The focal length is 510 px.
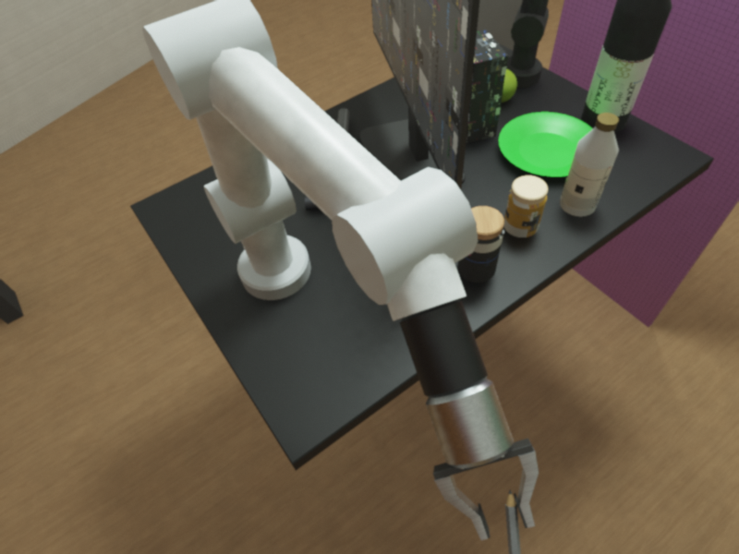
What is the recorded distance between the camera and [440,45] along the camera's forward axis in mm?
664

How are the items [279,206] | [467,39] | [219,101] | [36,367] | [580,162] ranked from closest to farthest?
[219,101] < [467,39] < [279,206] < [580,162] < [36,367]

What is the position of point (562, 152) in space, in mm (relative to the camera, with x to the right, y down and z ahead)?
(375, -242, 996)

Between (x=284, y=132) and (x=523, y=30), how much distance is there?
797mm

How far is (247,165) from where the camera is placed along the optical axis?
617 mm

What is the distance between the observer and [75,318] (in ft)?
6.595

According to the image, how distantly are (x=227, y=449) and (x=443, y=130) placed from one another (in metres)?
1.322

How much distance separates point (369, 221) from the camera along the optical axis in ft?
1.375

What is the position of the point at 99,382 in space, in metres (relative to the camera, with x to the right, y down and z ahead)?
(-0.968, 0.379, 1.830)

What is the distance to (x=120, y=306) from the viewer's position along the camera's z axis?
2029 millimetres

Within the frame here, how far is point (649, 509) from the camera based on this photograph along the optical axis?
145.8cm

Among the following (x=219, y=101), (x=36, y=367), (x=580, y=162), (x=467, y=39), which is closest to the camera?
(x=219, y=101)

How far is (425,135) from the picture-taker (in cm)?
84.5

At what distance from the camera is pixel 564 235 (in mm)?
876

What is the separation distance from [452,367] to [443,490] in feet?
0.355

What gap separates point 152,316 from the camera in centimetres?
198.8

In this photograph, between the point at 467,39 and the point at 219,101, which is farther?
the point at 467,39

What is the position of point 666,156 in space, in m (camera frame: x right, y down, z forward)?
(0.566, -0.230, 0.975)

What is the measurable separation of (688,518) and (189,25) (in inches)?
66.99

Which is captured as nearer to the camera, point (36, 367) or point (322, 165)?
point (322, 165)

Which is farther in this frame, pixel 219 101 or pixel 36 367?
pixel 36 367

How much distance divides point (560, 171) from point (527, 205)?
0.629 feet

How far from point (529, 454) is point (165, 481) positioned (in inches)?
58.77
